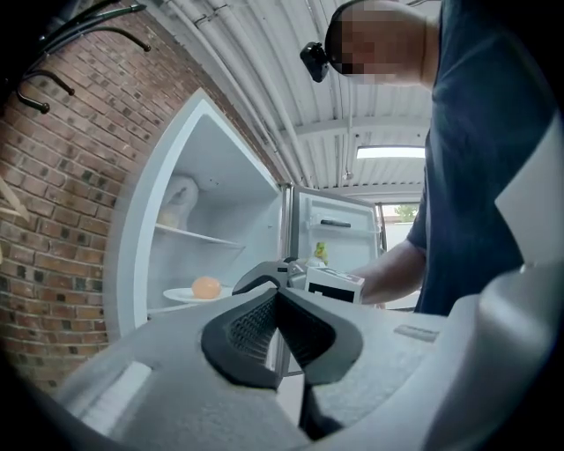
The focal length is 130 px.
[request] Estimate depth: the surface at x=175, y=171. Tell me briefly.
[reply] Somewhere near 36 centimetres.
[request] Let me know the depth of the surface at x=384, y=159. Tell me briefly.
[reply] Its depth is about 218 centimetres.
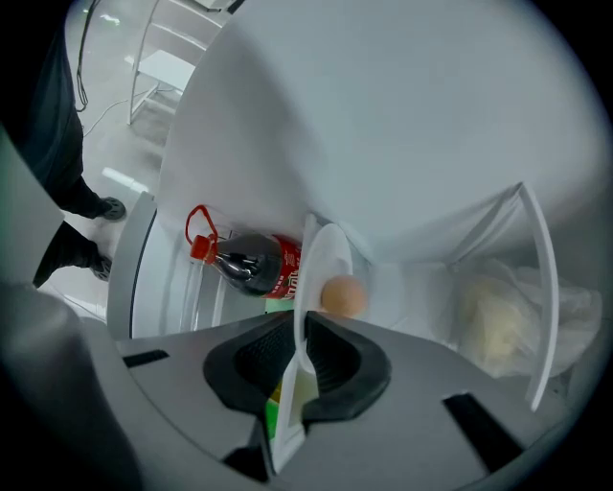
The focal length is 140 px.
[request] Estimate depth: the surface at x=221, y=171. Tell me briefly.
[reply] Somewhere near 11 centimetres.
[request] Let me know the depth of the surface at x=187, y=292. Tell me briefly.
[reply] Its depth is about 26 centimetres.
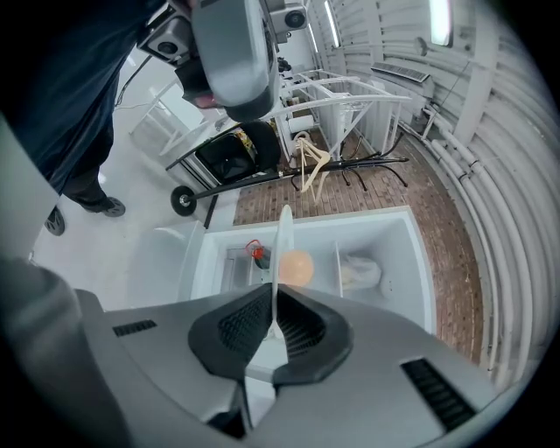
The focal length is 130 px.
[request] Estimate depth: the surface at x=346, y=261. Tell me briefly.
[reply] Somewhere near 61 centimetres.
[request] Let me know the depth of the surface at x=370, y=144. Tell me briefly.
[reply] Its depth is about 121 centimetres.
